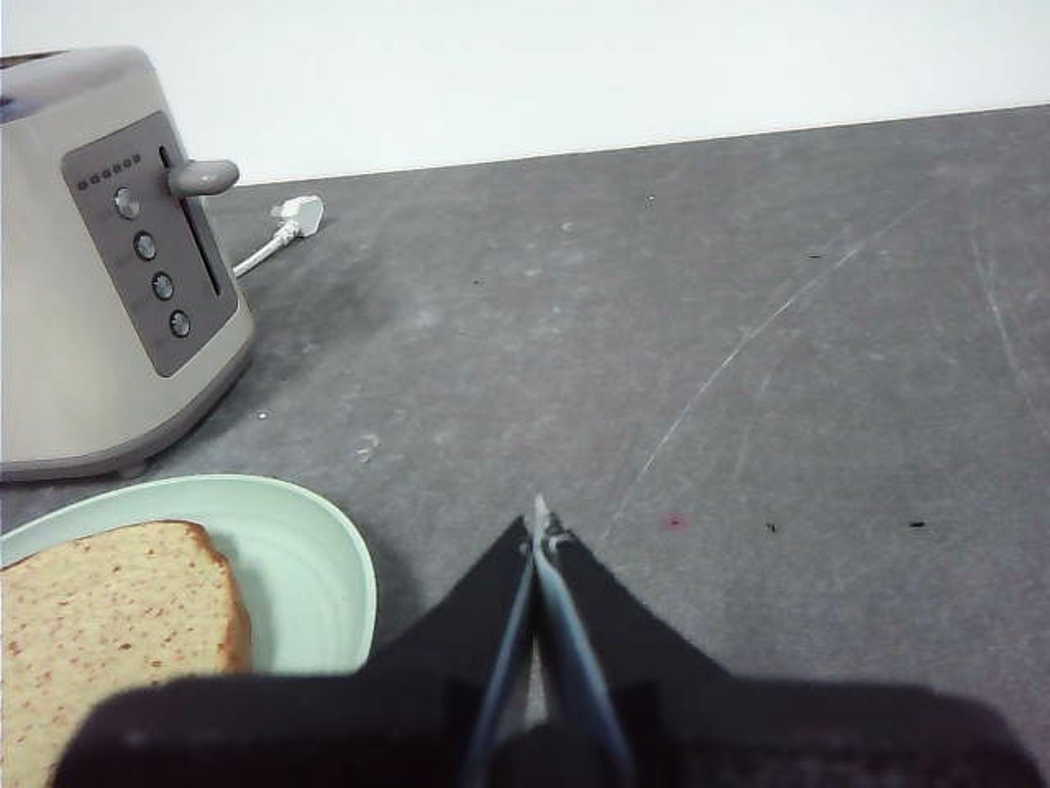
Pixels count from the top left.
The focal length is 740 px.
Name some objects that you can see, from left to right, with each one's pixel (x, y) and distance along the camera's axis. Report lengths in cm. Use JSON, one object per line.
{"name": "bread slice", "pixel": [89, 619], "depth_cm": 26.7}
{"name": "beige toaster", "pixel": [125, 320], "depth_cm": 34.2}
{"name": "white power plug", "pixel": [299, 217], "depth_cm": 64.5}
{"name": "light green plate", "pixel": [304, 572], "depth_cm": 29.5}

